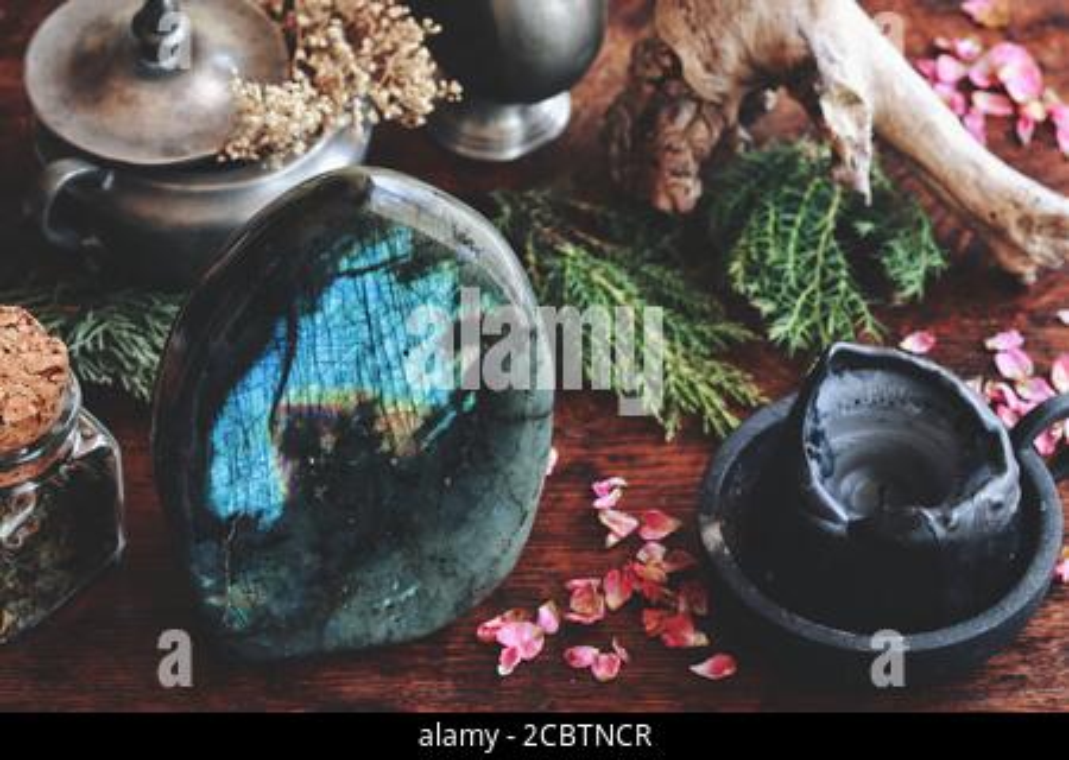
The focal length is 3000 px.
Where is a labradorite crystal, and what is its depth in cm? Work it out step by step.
Position in the image: (350, 421)
Opposite edges: (302, 654), (393, 174)
Apparent size = √((393 - 302)² + (654 - 174)²) = 489 px
Physical size ≈ 12.5 cm
Distance from the camera = focal length × physical size / apparent size = 3000 × 12.5 / 489 = 76.7 cm
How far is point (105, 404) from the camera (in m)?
0.872
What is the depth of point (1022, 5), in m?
1.000
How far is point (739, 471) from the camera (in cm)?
83.0
